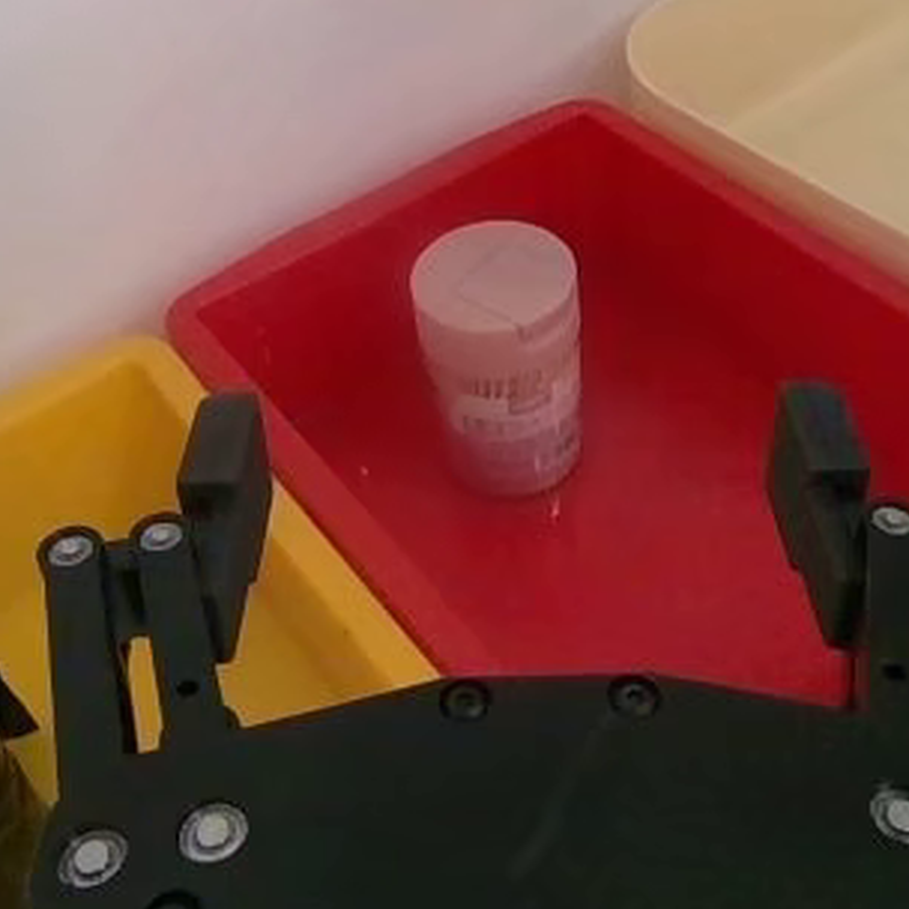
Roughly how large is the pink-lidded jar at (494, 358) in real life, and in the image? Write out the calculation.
Actual span ≈ 8.7 cm
Endpoints: (494, 222), (494, 494)
Apparent span = 494 − 222 = 272 px
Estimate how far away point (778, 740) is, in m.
0.12
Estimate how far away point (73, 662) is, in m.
0.14
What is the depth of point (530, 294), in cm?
33.8
